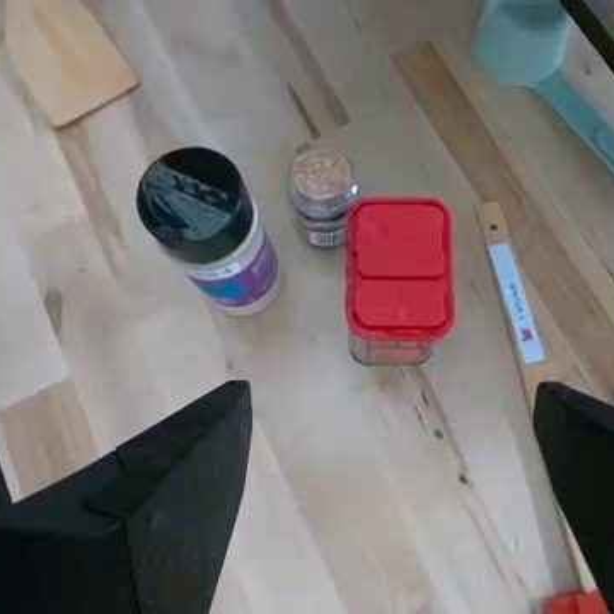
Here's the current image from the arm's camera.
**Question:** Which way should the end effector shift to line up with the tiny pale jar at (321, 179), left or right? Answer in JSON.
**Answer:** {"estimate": "left"}

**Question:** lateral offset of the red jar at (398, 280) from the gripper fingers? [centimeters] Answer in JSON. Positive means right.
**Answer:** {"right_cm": 1.3}

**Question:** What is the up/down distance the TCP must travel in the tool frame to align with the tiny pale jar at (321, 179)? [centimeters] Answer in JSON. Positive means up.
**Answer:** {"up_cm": 1.9}

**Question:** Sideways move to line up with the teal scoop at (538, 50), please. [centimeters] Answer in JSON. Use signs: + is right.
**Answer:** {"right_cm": 10.8}

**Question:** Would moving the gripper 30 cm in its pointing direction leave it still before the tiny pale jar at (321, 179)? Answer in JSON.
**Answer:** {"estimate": false}

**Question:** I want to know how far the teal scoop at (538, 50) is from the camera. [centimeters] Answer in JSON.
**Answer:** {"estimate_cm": 33.7}

